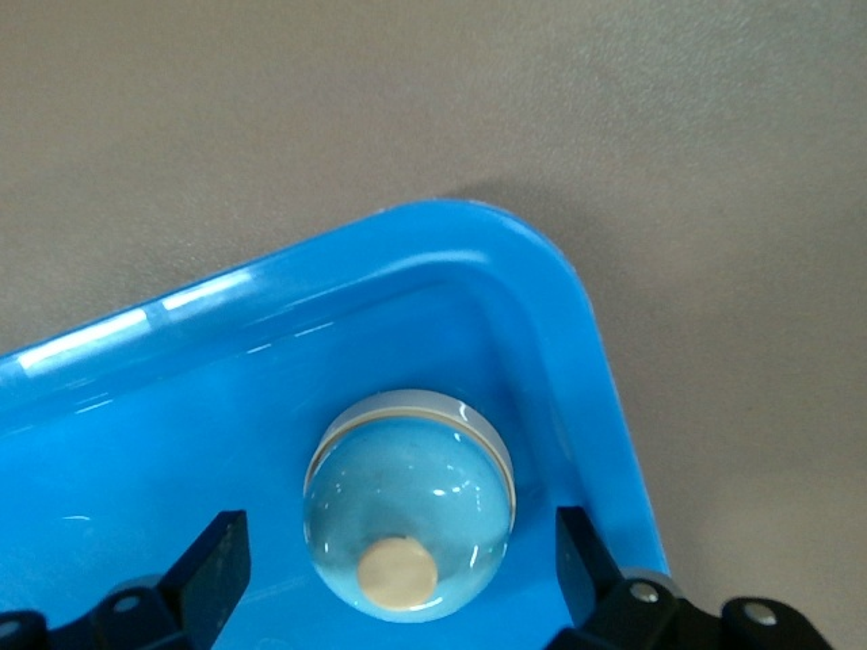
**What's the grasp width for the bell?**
about 0.059 m

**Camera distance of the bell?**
about 0.132 m

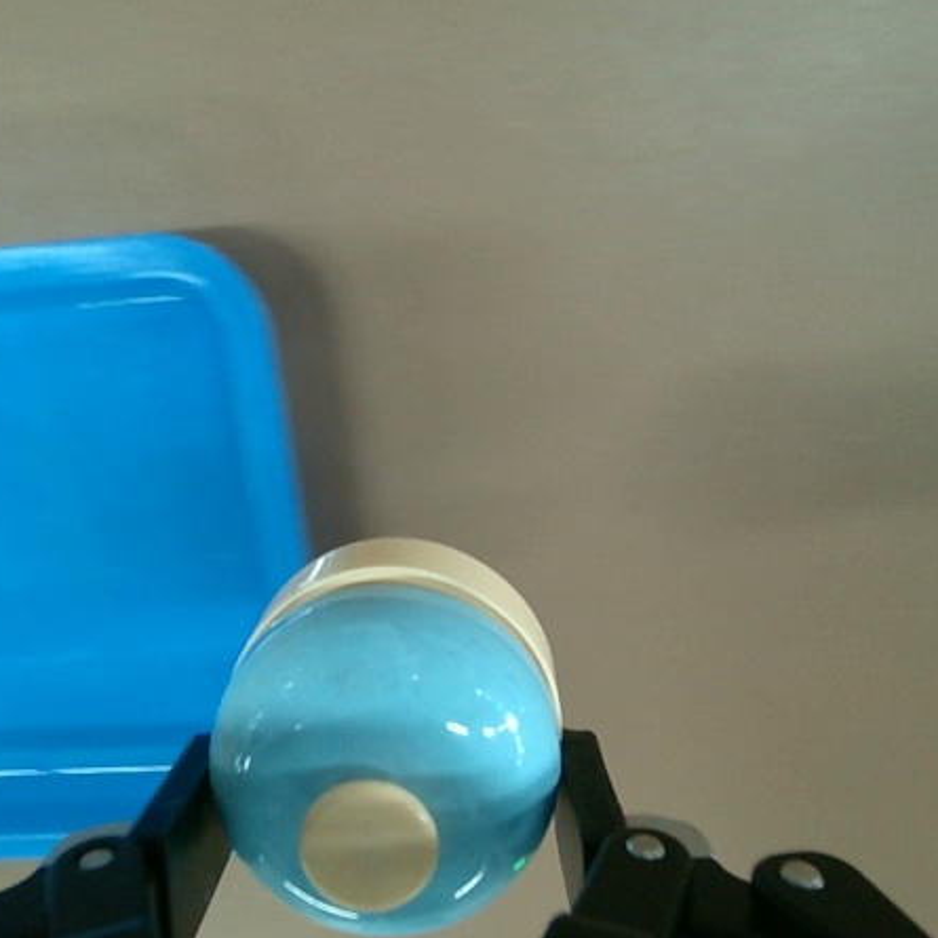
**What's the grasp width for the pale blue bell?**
about 0.058 m

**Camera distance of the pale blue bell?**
about 0.120 m

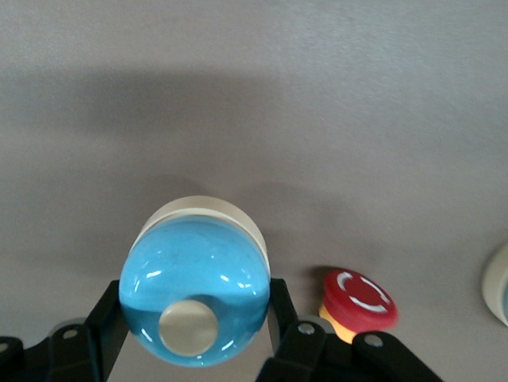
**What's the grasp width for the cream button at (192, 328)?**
about 0.020 m

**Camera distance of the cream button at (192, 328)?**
about 0.117 m

